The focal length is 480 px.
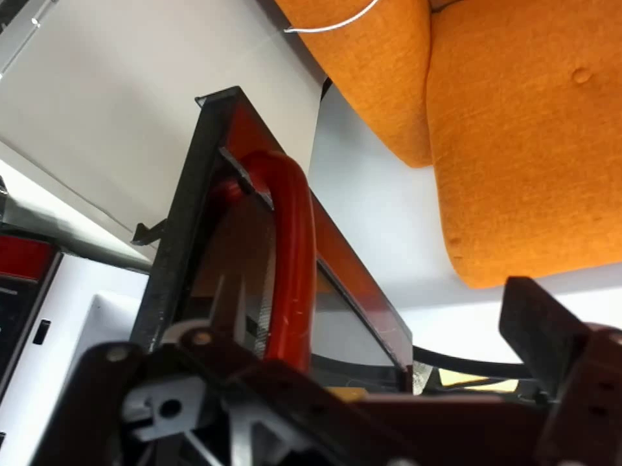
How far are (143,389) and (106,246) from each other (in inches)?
17.10

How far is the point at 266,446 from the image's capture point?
0.324ft

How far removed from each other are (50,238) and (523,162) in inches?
28.04

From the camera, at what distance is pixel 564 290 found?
2.798 ft

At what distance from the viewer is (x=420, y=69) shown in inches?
36.42

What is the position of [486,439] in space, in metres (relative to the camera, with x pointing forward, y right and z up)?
(0.086, 0.031, -0.037)

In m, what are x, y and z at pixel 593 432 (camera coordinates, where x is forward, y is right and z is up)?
(0.078, 0.045, -0.032)

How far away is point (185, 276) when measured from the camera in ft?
0.739

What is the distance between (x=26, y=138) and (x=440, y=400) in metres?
0.447

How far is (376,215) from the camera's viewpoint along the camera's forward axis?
1.105 m

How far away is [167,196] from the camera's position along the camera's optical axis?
1.827 feet

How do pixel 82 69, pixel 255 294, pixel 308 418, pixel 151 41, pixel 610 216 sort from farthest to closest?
pixel 610 216, pixel 151 41, pixel 82 69, pixel 255 294, pixel 308 418

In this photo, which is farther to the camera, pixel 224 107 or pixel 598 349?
pixel 224 107

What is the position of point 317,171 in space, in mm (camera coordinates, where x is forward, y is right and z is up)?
(1214, 16, 156)

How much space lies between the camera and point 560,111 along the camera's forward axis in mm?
792

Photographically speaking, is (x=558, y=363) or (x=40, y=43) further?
(x=40, y=43)

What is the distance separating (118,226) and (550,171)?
66.0 centimetres

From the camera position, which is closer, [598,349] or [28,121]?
[598,349]

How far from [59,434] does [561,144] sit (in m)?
0.847

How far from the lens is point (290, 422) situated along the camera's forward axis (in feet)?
0.266

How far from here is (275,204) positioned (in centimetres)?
25.1

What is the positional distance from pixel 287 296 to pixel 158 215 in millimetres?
369

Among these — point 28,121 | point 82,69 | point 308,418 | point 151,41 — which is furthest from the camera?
point 151,41
